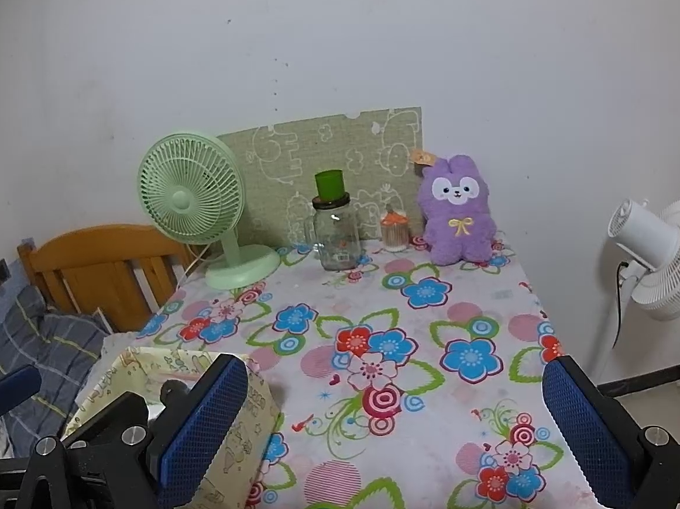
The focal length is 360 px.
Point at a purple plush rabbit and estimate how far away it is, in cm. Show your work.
Location: (453, 191)
Edges: (424, 216), (487, 206)
Apparent size = √((487 - 424)² + (216 - 206)²) = 64 px
Physical size ≈ 12.4 cm
Distance from the camera = focal length × physical size / apparent size = 360 × 12.4 / 64 = 69.8 cm
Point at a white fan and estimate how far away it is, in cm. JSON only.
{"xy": [677, 249], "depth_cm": 58.4}
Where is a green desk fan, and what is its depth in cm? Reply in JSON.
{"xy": [190, 183], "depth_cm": 53.4}
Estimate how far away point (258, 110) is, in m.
0.70
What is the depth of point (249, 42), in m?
0.63
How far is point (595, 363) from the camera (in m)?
1.00
